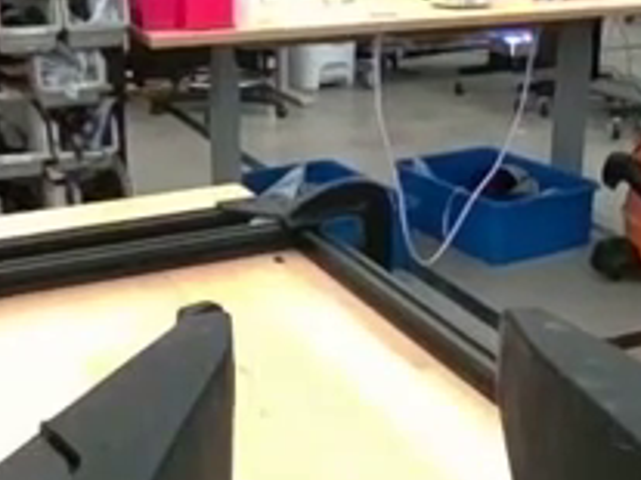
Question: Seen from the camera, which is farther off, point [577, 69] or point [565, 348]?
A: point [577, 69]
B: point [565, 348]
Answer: A

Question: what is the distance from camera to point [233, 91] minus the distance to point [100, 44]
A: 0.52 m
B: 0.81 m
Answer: A

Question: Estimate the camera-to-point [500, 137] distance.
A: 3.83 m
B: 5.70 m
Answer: A

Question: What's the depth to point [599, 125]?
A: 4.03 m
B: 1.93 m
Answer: A

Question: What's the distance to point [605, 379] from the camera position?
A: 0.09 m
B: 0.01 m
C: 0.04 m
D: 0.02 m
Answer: A

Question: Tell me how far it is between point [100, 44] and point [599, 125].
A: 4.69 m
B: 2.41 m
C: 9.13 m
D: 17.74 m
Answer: B

